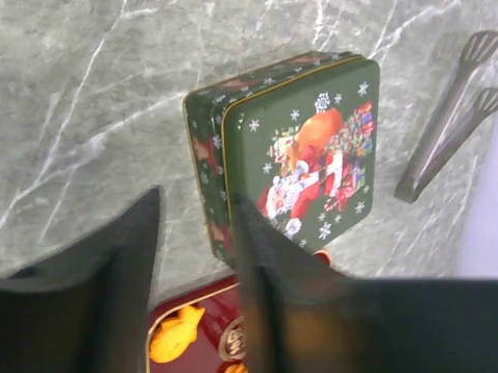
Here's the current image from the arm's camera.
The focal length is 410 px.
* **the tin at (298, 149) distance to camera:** 33 centimeters.
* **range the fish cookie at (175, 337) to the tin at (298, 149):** 20 centimeters.
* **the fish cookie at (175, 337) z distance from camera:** 37 centimeters.
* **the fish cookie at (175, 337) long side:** 6 centimeters.
